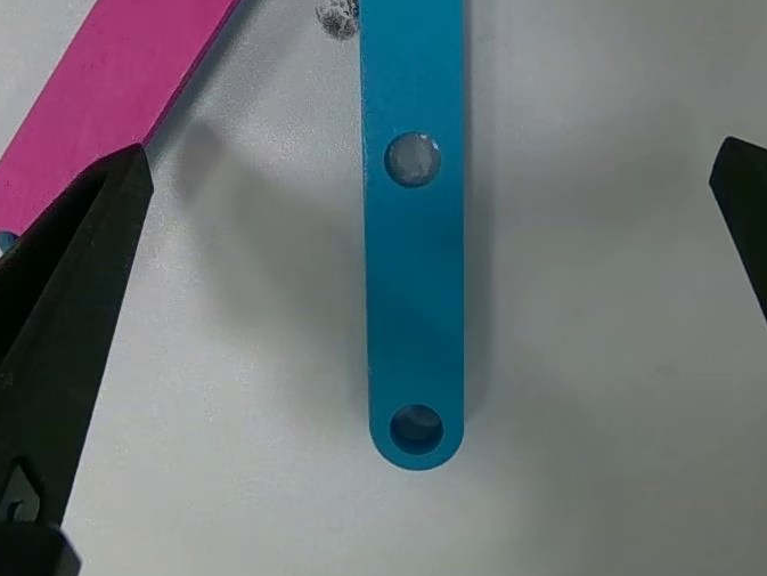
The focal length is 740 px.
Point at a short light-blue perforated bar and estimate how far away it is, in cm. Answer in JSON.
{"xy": [411, 156], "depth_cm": 13.4}
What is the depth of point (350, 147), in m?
0.139
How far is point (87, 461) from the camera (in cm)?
15.3
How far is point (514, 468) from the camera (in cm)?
14.7
